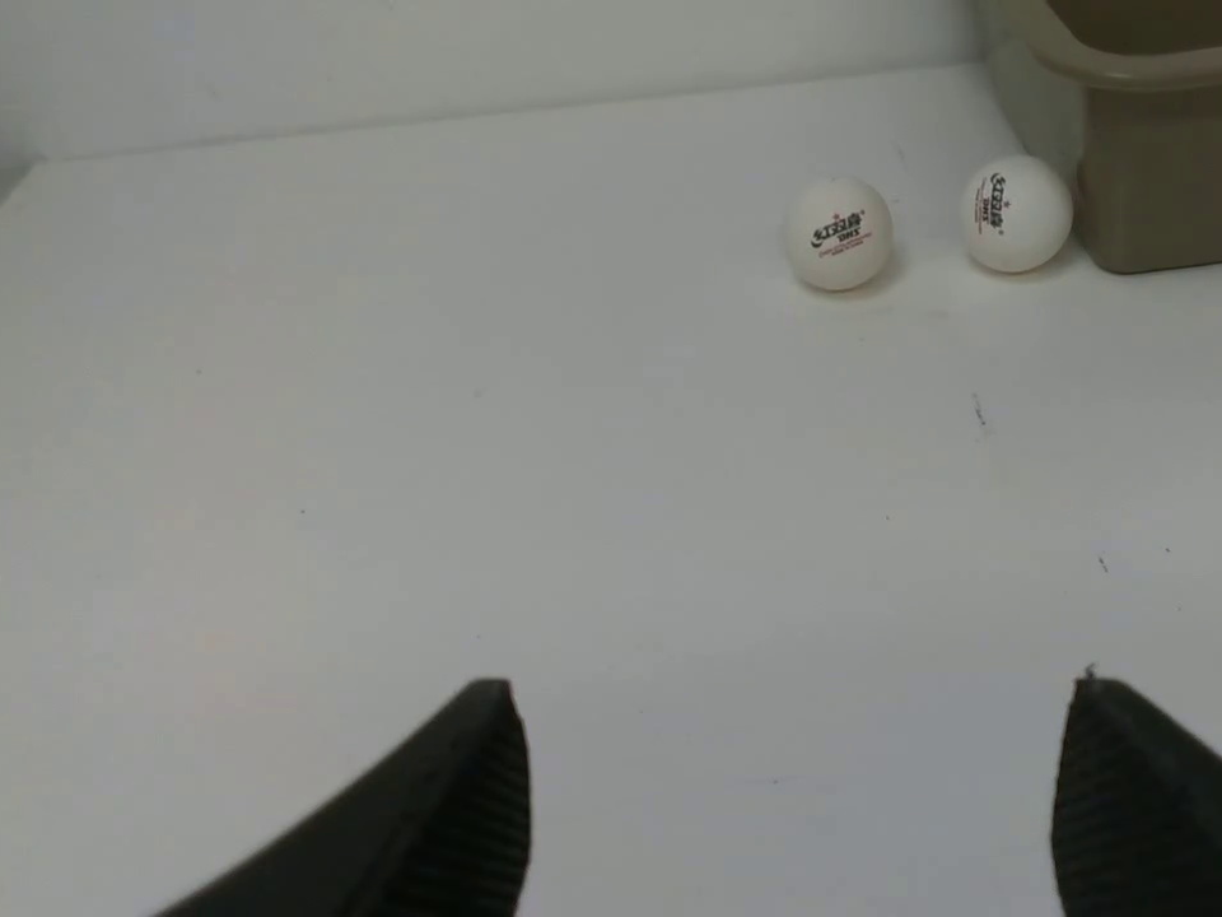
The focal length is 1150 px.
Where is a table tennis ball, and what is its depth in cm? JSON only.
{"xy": [835, 231], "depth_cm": 41.2}
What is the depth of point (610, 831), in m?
0.262
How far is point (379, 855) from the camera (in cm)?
8.2
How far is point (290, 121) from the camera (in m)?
0.566
